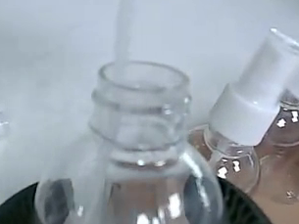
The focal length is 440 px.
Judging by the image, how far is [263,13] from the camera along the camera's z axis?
485 mm

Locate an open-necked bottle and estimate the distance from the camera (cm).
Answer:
(131, 204), 10.4 cm

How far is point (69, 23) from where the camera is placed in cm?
40.1

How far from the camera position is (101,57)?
379 mm

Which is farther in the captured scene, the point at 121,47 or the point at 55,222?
the point at 121,47

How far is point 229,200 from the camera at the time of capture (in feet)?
0.372

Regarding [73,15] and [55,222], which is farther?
[73,15]

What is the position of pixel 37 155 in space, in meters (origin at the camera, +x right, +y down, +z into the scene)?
(-0.075, 0.030, 0.294)

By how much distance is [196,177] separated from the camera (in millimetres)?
108

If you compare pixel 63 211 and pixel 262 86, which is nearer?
pixel 63 211

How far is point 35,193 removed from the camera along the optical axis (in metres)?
0.114

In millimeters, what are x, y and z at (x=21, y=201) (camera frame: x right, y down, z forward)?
(-33, 23, 112)

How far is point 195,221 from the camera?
0.345ft

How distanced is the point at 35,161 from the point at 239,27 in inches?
10.42

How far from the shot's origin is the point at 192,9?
0.463 metres

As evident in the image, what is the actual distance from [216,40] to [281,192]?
18.7cm

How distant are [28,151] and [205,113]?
141 mm

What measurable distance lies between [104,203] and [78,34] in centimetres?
30.7
